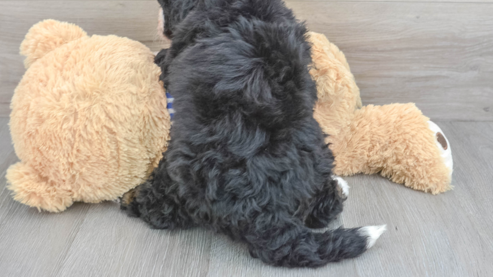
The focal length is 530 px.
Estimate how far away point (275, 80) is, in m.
0.605
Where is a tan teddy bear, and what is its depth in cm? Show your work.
Pixel: (128, 121)
Endpoints: (13, 111), (447, 142)
Size in the image = sqrt((447 - 13)**2 + (142 - 111)**2) = 435 px
True size ~ 58.3 cm
Depth = focal length * true size / size in the image = 530 * 58.3 / 435 = 71.0 cm
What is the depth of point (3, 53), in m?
0.934
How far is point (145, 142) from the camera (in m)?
0.704
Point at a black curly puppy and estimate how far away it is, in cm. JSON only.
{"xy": [243, 120], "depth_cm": 60.4}
